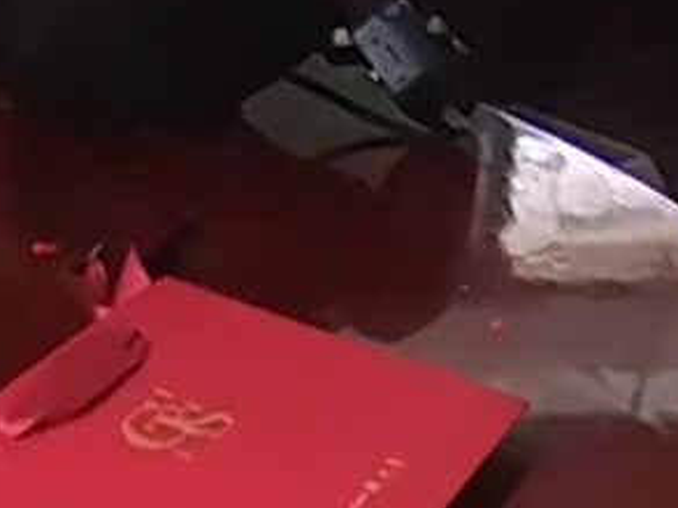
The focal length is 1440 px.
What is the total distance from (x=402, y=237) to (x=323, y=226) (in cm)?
4.0

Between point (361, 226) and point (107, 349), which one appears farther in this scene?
point (361, 226)

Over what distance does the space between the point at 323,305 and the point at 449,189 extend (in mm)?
93

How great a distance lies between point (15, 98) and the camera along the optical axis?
0.74m

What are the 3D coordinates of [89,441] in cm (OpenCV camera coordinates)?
(-7.4, 5.6, 42.6)

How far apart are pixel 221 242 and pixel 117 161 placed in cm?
6.8

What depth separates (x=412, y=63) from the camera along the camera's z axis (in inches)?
24.42

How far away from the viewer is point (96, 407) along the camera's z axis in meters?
0.45

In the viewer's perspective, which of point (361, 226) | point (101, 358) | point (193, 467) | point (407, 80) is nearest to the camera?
point (193, 467)

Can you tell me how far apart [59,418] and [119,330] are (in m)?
0.06

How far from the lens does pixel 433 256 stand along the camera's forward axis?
71.0 centimetres

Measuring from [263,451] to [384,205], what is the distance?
292 mm

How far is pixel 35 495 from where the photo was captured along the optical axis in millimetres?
400

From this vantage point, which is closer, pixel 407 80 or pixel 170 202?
pixel 407 80

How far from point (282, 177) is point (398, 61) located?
0.389ft

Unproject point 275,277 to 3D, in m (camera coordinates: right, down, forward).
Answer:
(-0.033, 0.012, 0.740)

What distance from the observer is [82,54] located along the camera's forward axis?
2.313 feet

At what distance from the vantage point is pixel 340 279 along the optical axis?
0.73 meters

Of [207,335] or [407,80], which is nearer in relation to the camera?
[207,335]

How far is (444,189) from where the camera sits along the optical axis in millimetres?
696

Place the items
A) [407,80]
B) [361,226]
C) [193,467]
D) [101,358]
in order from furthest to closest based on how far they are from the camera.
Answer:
[361,226]
[407,80]
[101,358]
[193,467]

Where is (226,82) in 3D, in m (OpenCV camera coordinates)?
(-0.055, -0.083, 0.696)

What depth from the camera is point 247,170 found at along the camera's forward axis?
718 mm
